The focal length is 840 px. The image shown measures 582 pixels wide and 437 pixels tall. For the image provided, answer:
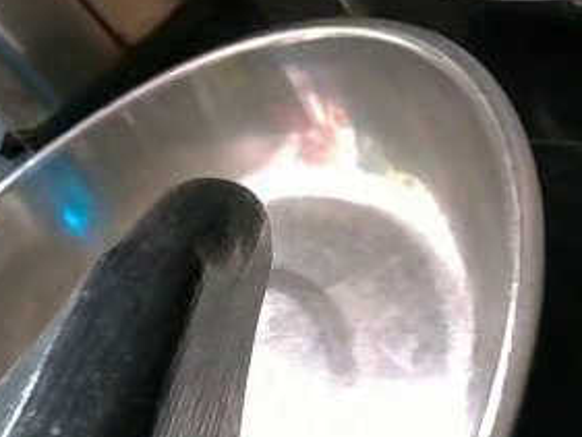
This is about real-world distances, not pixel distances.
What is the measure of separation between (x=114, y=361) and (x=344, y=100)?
0.125m

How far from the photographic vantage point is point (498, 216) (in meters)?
0.135

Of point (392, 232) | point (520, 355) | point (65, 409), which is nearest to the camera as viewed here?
point (65, 409)

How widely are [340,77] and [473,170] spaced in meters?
0.045

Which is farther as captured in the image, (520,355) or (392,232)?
(392,232)

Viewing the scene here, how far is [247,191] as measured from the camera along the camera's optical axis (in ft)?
0.310

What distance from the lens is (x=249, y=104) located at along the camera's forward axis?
0.663ft

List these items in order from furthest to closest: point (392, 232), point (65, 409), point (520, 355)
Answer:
point (392, 232) > point (520, 355) > point (65, 409)

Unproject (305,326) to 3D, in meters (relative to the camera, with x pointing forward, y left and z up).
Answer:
(0.173, -0.003, -0.023)

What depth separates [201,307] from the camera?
0.238 feet

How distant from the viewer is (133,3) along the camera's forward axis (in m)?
0.303

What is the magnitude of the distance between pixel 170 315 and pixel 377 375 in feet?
0.307

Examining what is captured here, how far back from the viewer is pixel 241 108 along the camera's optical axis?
0.204 m

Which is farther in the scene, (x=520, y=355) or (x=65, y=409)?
(x=520, y=355)

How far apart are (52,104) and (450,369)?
21.2 cm

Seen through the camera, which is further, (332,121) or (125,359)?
(332,121)

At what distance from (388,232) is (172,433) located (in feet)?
0.377

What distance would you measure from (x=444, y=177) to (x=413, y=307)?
1.04 inches

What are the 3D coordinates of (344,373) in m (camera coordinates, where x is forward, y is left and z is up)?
(0.160, -0.011, -0.030)

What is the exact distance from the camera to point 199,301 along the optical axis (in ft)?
0.238

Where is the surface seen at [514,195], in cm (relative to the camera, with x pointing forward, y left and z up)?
(11.3, -3.2, 0.3)

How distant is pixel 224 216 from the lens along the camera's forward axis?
86 mm

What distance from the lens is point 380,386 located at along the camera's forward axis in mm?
154
